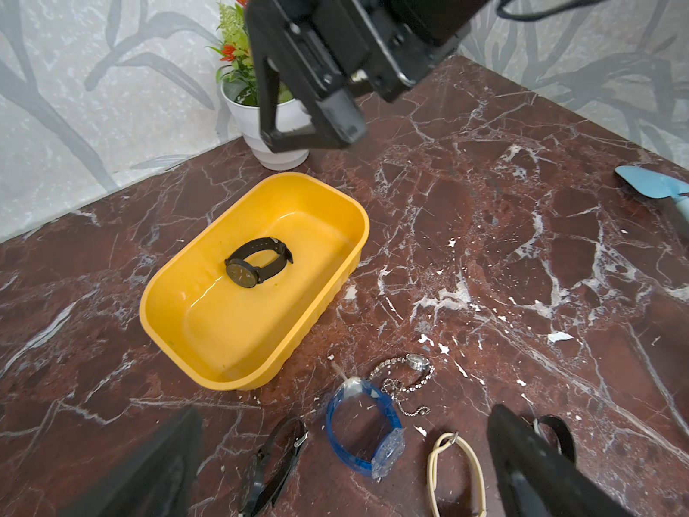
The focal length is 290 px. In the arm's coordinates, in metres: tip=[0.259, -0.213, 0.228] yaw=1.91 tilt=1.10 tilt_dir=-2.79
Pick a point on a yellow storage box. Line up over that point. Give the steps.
Yellow storage box: at (239, 331)
Going straight down, the gripper lands at: (351, 458)
Error right in the image: about -0.129 m
Error up in the image: about 0.118 m
Image right, in the arm's axes = (cos(yaw), sin(yaw)) = (cos(1.91), sin(1.91)) = (-0.333, 0.943)
Image up, in the arm's axes = (-sin(yaw), cos(yaw)) = (-0.943, -0.333)
Move = error right * image right + error up * image up = -0.129 * (-0.333, 0.943) + 0.118 * (-0.943, -0.333) = (-0.068, -0.161) m
Goal = tip + move = (0.259, -0.213) + (-0.068, -0.161) = (0.191, -0.374) m
Length of the move = sqrt((-0.068)^2 + (-0.161)^2) = 0.175 m
Lined up before moving (within 0.02 m)? 0.175 >= 0.02, so no
